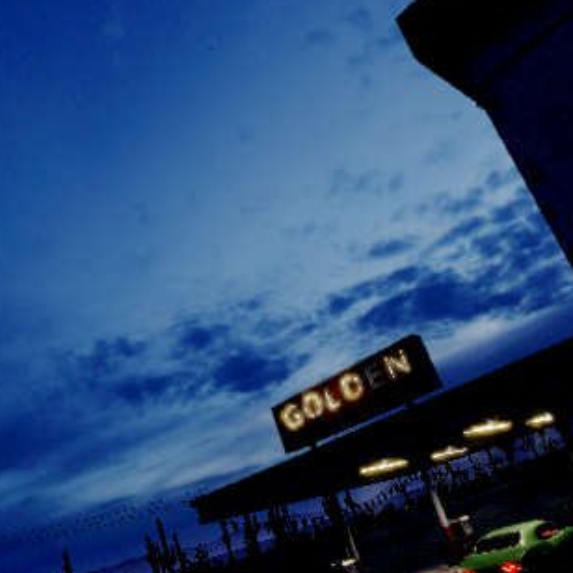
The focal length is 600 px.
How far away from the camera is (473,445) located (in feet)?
85.5

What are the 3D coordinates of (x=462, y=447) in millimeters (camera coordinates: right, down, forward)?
(6592, 6341, 23567)

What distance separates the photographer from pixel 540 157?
1.93 meters

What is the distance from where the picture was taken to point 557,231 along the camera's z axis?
1869 millimetres

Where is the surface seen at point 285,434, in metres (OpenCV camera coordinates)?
(-0.10, 4.80, 18.76)

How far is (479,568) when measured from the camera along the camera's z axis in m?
14.7

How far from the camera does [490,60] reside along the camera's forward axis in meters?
2.06

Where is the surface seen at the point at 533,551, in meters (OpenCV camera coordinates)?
(5.79, 6.43, 14.59)

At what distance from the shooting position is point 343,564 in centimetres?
1758

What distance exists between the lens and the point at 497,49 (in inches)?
80.7

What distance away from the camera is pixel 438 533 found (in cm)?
3885

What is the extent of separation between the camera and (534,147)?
6.37ft
